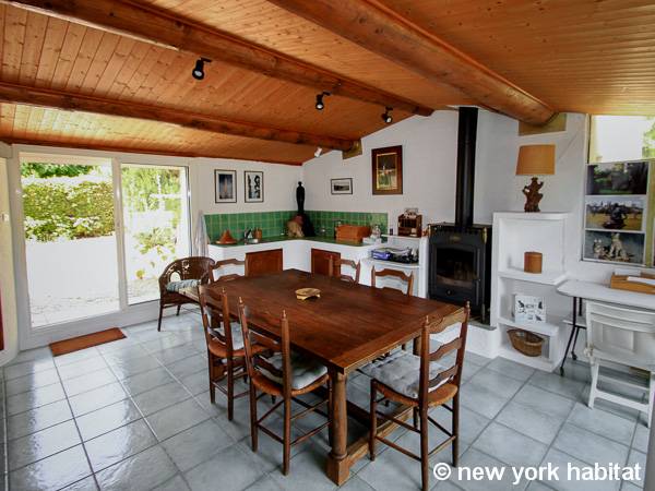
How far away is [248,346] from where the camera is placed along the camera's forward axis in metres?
2.27

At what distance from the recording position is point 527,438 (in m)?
2.54

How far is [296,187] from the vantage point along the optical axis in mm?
6824

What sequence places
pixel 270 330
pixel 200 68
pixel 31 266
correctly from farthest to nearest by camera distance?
pixel 31 266, pixel 200 68, pixel 270 330

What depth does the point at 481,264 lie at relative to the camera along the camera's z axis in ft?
13.0

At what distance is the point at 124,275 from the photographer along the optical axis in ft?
15.7

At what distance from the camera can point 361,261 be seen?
5.29m

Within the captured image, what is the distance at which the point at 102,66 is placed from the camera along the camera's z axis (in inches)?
112

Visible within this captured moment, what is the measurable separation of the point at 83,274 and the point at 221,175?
229cm

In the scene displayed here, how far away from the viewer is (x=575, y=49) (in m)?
2.01

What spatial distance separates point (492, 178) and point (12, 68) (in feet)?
14.8

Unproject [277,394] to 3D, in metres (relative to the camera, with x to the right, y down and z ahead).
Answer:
(-0.29, 0.88, 2.20)

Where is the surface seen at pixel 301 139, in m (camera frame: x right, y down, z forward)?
(-0.35, -1.46, 5.09)

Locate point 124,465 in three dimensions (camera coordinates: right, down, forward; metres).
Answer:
(-1.26, 1.37, 2.31)

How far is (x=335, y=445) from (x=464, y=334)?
974mm

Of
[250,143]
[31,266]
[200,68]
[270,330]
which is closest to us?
[270,330]

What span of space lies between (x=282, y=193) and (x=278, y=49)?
152 inches

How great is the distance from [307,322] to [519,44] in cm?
205

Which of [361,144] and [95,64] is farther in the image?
[361,144]

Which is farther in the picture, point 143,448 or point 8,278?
point 8,278

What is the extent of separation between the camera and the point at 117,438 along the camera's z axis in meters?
2.57

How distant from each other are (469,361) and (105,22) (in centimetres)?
399
